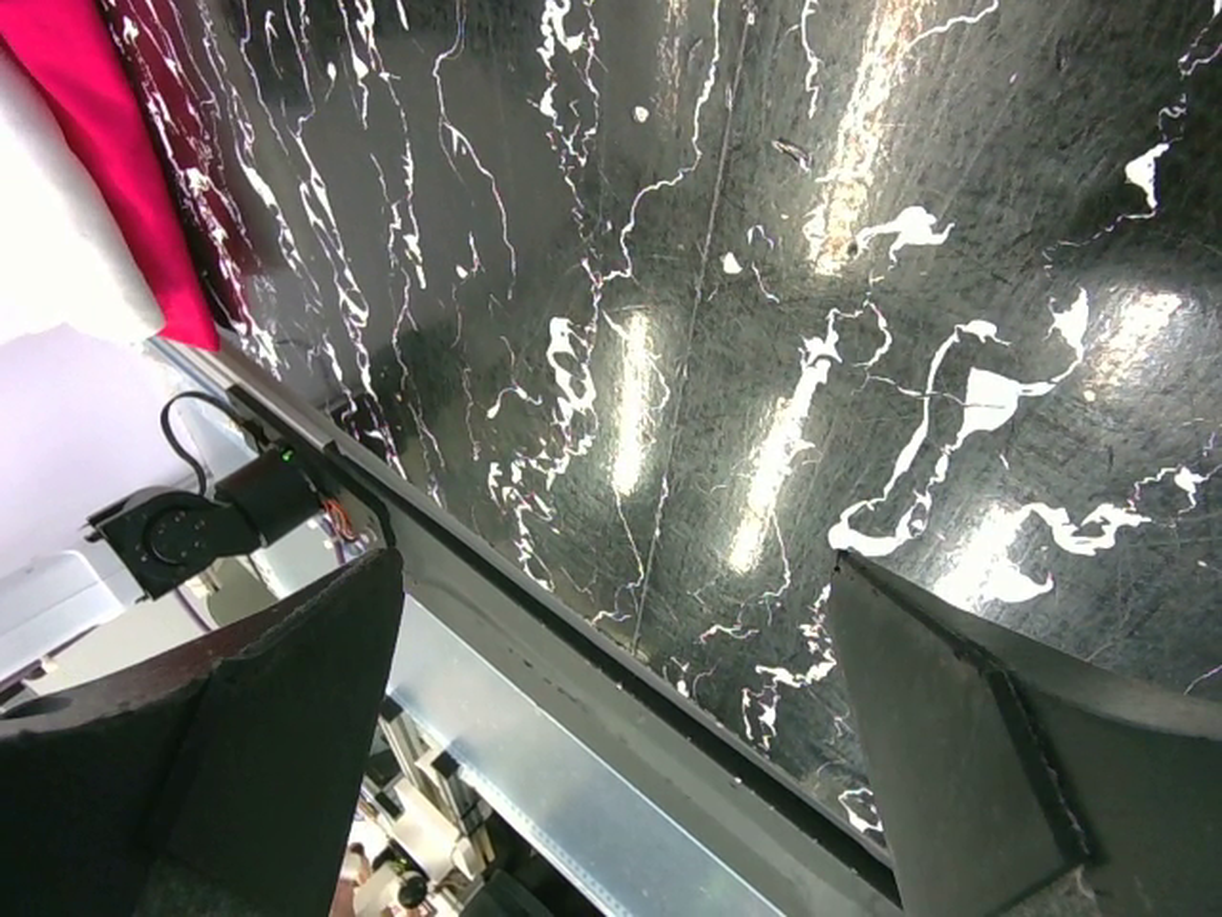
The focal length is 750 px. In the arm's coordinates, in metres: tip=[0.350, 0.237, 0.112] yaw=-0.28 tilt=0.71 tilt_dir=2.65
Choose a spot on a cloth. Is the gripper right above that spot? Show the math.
Cloth: pixel (58, 39)
Spot straight below the gripper: (850, 344)
Error right in the picture ≈ -0.444 m
Error up in the picture ≈ 0.023 m
Picture right, in the arm's axes = (cos(yaw), sin(yaw)) = (cos(-0.28), sin(-0.28)) = (0.961, -0.276)
Picture up, in the arm's axes = (-sin(yaw), cos(yaw)) = (0.276, 0.961)
Move = error right * picture right + error up * picture up = -0.444 * (0.961, -0.276) + 0.023 * (0.276, 0.961) = (-0.420, 0.145) m
Goal = tip + move = (0.350, 0.237) + (-0.420, 0.145) = (-0.070, 0.382) m
Length of the move = sqrt((-0.420)^2 + 0.145^2) = 0.444 m
Lined up (within 0.02 m)? 0.444 >= 0.02, so no
